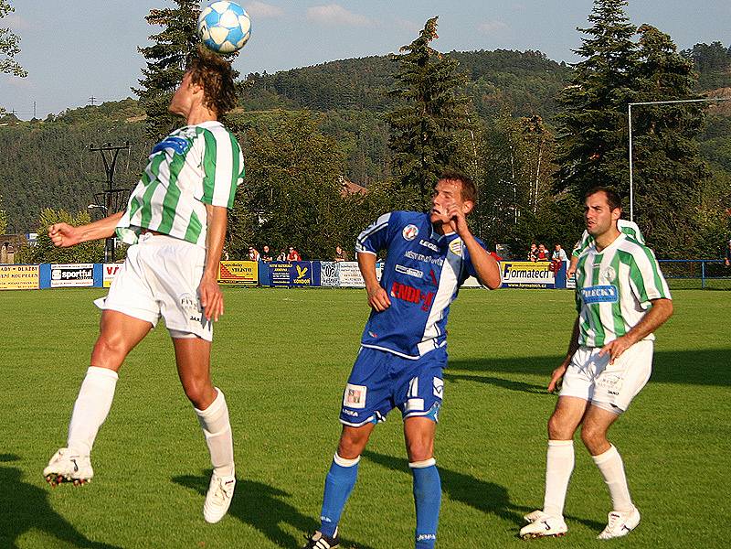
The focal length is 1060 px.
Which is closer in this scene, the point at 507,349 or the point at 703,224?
the point at 507,349

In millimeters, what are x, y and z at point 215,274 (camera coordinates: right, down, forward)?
(-761, 2, 5375)

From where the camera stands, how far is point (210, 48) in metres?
6.03

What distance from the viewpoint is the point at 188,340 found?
5422 millimetres

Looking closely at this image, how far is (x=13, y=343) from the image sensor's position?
19000 mm

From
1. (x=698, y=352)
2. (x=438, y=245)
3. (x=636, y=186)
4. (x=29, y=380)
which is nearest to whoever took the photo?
(x=438, y=245)

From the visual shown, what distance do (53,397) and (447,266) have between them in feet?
24.5

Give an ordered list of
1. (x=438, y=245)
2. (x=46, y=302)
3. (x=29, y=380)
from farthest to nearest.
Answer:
1. (x=46, y=302)
2. (x=29, y=380)
3. (x=438, y=245)

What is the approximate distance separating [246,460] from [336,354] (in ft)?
28.4

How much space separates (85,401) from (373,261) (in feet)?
6.34

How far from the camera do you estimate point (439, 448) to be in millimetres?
9172

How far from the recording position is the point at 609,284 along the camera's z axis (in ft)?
22.4

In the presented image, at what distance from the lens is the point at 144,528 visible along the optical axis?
6.46 metres

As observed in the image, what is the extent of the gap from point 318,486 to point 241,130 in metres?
65.5

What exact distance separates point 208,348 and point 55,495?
2459 millimetres

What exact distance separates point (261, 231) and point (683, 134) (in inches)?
1181

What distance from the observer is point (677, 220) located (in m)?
70.1

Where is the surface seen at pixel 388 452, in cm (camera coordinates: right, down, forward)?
(20, 150, 898)

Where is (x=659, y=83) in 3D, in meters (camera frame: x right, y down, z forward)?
(19.04, -12.34, 68.81)

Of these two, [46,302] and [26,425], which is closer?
[26,425]

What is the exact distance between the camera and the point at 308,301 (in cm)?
3422

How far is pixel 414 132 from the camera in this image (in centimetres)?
7344

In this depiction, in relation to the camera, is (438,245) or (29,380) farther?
(29,380)
